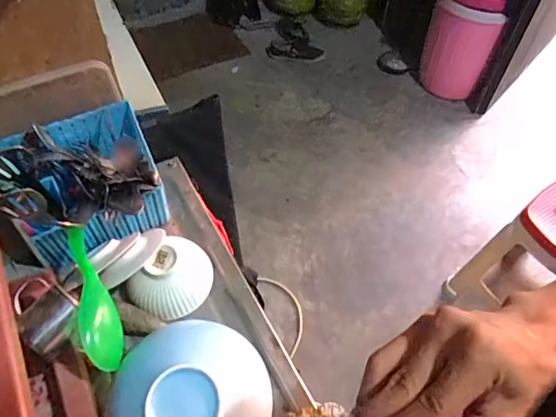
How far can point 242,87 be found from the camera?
185.5 centimetres

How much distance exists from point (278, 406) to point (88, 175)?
1.119 feet

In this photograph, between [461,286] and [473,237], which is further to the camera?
[473,237]

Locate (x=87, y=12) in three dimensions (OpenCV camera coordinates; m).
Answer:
(-0.209, -0.214, 0.496)

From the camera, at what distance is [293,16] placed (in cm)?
203.5

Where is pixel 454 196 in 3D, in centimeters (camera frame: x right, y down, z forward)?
(67.2, -4.6, 173.4)

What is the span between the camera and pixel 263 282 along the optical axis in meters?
1.410

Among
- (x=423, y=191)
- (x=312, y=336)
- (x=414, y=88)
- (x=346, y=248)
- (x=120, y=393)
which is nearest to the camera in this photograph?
(x=120, y=393)

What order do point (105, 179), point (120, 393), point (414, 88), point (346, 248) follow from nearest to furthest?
1. point (120, 393)
2. point (105, 179)
3. point (346, 248)
4. point (414, 88)

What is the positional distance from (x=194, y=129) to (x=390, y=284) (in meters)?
1.001

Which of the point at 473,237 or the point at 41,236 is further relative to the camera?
the point at 473,237

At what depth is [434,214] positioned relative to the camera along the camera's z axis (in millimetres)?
1676

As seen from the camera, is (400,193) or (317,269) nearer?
(317,269)

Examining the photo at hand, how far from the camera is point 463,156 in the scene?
1.838 m

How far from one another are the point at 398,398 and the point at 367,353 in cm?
120.7

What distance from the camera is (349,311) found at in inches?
56.30

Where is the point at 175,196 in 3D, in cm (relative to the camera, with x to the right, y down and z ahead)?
(-14.9, -1.8, 66.7)

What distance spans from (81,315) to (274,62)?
1.630 meters

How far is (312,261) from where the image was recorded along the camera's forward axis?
59.68 inches

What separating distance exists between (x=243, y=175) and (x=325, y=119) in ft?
1.653

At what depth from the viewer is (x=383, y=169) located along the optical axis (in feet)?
5.772

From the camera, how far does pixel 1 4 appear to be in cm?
44.6

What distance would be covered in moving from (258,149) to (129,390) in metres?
1.254
